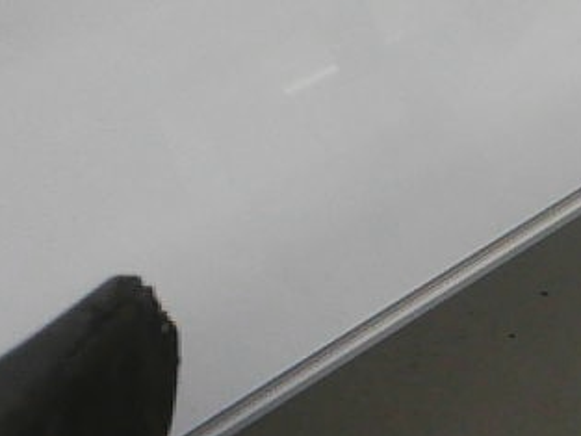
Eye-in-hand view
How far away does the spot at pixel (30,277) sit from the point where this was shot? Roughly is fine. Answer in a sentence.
Looking through the camera, the spot at pixel (30,277) is about 38cm away.
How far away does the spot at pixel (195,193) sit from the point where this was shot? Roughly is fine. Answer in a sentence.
Looking through the camera, the spot at pixel (195,193) is about 39cm away.
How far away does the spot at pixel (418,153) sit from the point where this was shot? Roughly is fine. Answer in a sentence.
Looking through the camera, the spot at pixel (418,153) is about 42cm away.
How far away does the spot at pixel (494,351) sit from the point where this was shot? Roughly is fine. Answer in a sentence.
Looking through the camera, the spot at pixel (494,351) is about 112cm away.
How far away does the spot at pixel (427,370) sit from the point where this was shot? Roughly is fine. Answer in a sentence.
Looking through the camera, the spot at pixel (427,370) is about 113cm away.
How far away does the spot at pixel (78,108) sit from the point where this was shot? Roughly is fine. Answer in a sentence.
Looking through the camera, the spot at pixel (78,108) is about 35cm away.
